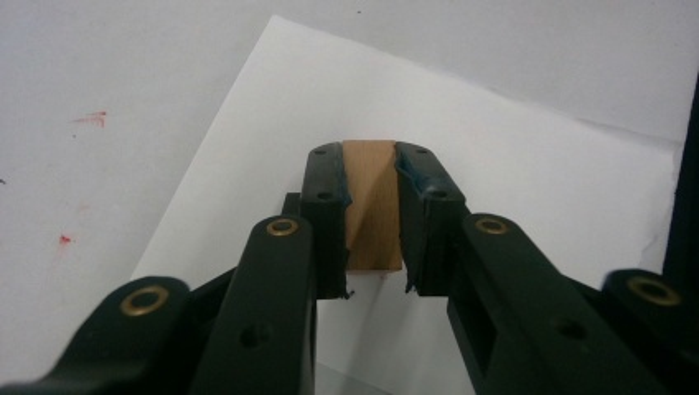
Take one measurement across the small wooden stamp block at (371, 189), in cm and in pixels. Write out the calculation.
Real size ≈ 3.6 cm
Edges: (370, 139), (374, 269)
Apparent size = √((374 − 370)² + (269 − 139)²) = 130 px
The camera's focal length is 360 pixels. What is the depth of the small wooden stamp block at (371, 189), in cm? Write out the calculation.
Depth = focal length × real size ÷ apparent size = 360 × 3.6 ÷ 130 = 10.0 cm
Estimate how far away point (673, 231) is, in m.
0.116
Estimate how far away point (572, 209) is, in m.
0.118
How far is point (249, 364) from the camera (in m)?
0.047
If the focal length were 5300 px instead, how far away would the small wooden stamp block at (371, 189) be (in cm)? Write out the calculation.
Depth = focal length × real size ÷ apparent size = 5300 × 3.6 ÷ 130 = 146.8 cm
